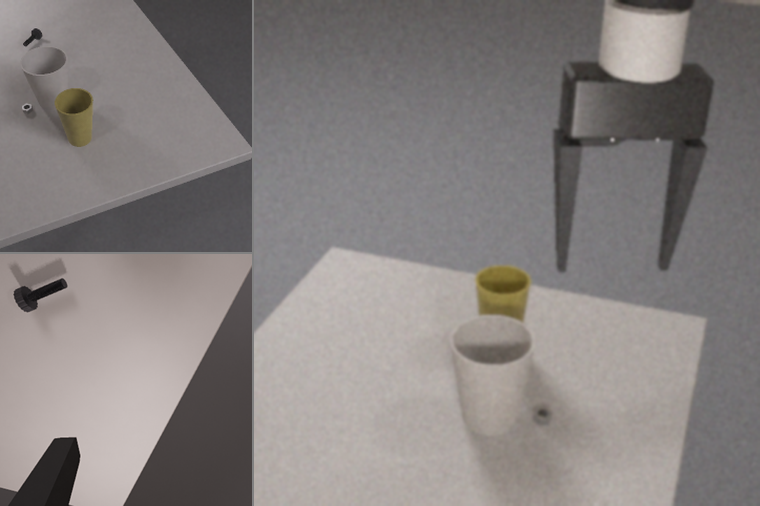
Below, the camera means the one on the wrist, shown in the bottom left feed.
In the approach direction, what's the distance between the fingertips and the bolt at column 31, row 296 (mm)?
Approx. 291 mm.

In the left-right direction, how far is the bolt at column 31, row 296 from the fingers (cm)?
That's 17 cm to the left.

